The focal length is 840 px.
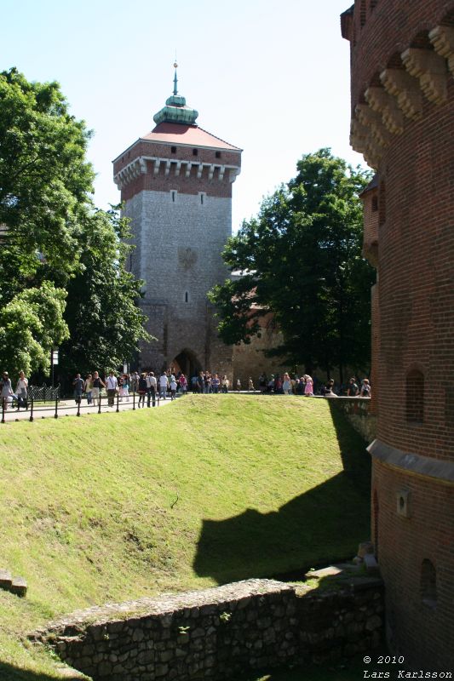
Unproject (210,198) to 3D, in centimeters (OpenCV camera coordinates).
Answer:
(-105, -922, 5441)

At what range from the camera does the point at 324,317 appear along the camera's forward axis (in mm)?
41812

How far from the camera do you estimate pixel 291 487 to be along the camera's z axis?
26938mm

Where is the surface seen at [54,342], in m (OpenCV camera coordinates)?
(-6.06, 0.07, 29.33)

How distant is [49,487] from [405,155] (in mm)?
11153

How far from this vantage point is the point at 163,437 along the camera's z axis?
1073 inches

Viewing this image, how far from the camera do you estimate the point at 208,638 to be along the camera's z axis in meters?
13.1

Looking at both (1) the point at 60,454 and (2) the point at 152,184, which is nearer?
(1) the point at 60,454

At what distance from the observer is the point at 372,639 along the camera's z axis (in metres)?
14.3

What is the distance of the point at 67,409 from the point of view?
85.8 ft

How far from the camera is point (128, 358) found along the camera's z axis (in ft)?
135

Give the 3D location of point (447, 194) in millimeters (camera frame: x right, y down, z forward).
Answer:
(3174, -2101, 12039)

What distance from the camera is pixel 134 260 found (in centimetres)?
5394

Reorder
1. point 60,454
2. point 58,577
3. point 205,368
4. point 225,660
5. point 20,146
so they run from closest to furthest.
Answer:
point 225,660 < point 58,577 < point 60,454 < point 20,146 < point 205,368

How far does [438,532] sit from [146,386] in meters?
21.4

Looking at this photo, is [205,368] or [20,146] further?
[205,368]

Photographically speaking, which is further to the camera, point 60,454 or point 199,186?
point 199,186

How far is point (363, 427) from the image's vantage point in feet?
109

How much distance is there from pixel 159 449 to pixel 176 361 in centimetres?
3031

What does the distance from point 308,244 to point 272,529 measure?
2131 cm

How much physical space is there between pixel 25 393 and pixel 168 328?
88.6 ft

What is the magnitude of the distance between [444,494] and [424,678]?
276cm

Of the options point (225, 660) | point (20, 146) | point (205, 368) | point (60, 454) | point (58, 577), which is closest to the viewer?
point (225, 660)
